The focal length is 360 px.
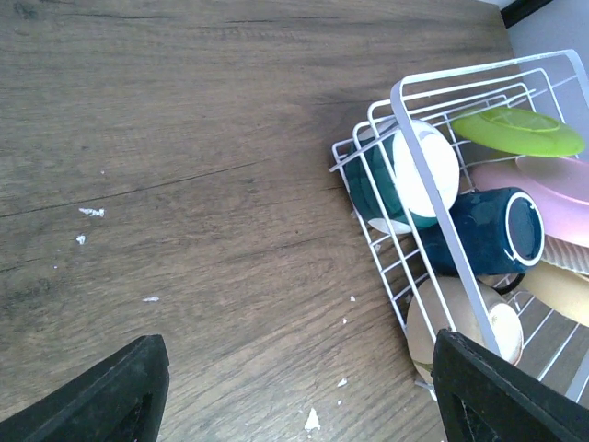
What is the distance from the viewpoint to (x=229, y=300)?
0.921 feet

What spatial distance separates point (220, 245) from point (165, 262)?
0.04 metres

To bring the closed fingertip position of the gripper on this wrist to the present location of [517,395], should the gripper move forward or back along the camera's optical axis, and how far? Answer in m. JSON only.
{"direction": "back", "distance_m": 0.035}

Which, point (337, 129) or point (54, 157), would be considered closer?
point (54, 157)

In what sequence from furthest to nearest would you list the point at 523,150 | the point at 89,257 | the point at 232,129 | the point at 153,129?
the point at 523,150 → the point at 232,129 → the point at 153,129 → the point at 89,257

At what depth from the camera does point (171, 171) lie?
276 mm

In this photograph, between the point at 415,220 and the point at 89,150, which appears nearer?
the point at 89,150

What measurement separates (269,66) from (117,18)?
0.434 feet

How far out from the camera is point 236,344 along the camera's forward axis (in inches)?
10.89

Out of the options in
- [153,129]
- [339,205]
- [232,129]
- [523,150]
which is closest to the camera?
[153,129]

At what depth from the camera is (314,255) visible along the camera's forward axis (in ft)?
1.09

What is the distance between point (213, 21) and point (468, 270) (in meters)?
0.30

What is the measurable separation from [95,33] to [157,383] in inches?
10.92

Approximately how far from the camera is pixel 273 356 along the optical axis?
291 millimetres

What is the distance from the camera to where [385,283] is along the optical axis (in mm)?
356

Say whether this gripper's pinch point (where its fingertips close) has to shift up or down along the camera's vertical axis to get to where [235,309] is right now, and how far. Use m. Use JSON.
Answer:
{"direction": "down", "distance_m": 0.032}

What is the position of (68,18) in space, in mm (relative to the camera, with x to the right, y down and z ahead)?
(-165, -148, 256)

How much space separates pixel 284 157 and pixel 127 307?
182 millimetres

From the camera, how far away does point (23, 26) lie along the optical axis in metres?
0.24

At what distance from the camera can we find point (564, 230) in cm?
36.3

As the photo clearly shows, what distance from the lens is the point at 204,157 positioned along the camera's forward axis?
0.29m

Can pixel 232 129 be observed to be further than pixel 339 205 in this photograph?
No

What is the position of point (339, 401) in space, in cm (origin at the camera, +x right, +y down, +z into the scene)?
(3.6, 15.7, 31.6)

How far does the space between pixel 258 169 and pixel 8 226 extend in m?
0.18

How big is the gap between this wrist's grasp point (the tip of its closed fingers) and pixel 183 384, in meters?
0.19

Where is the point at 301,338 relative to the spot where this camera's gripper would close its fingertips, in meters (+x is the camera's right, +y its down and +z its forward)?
(0.002, 0.063, 0.212)

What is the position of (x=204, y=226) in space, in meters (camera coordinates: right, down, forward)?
(-0.073, 0.001, 0.281)
